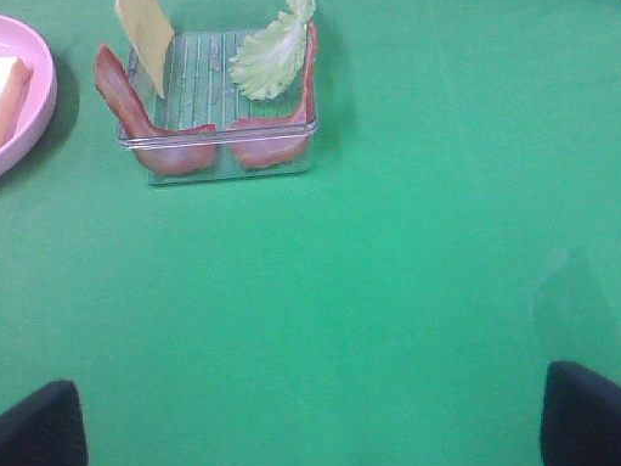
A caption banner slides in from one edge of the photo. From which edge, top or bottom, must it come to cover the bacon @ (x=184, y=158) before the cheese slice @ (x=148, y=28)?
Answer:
Bottom
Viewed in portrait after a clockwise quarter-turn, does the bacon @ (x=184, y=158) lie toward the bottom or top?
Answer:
Top
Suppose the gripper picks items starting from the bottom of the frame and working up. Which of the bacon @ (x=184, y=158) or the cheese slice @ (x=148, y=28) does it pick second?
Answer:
The cheese slice
